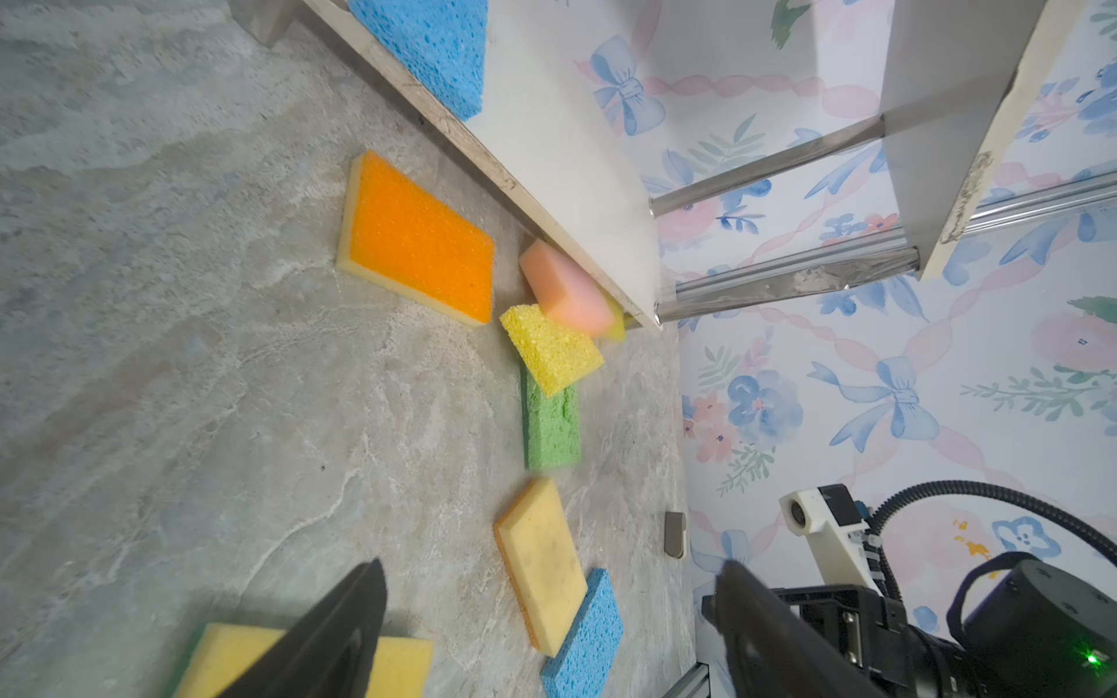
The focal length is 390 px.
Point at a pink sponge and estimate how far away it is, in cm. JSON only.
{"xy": [568, 294], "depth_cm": 35.4}
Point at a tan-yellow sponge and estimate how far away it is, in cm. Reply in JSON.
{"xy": [230, 648], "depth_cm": 15.2}
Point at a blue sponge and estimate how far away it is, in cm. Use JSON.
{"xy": [432, 32], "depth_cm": 21.0}
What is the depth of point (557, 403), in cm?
37.9
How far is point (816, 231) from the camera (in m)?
0.778
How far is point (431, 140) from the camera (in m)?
0.308
